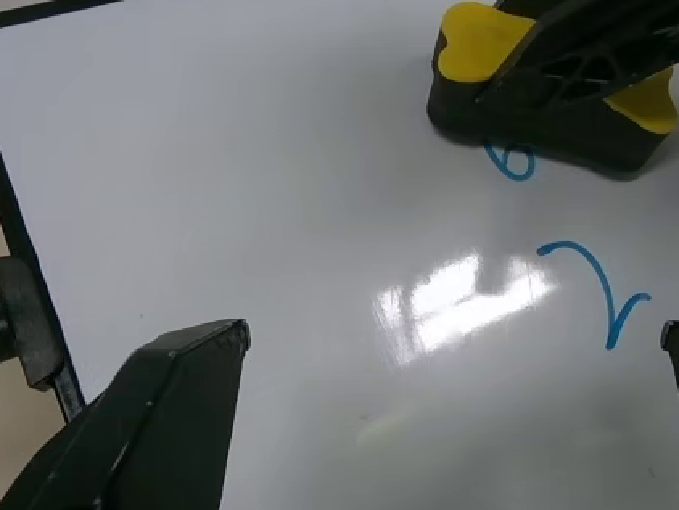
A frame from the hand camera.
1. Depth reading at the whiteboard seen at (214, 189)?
That's 17.4 cm.
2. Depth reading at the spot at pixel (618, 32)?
That's 13.7 cm.
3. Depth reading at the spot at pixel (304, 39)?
That's 19.3 cm.
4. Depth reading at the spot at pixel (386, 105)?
That's 18.6 cm.
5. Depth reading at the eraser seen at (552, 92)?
That's 15.2 cm.
